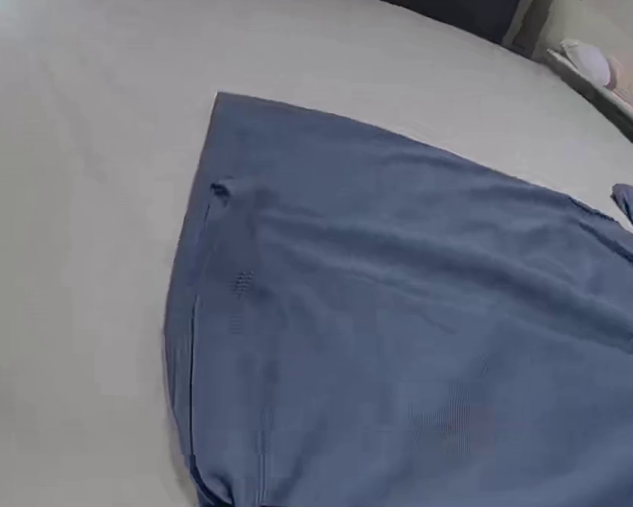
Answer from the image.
the surface at (370, 492) depth value (m)	0.140
the surface at (227, 359) camera distance (m)	0.158
the surface at (194, 417) depth (from camera) (m)	0.138
est. distance the surface at (370, 430) to the surface at (227, 359) (m)	0.063
the surface at (538, 87) to the surface at (370, 430) depth separation (m)	0.679
measured depth of the surface at (71, 319) (m)	0.149
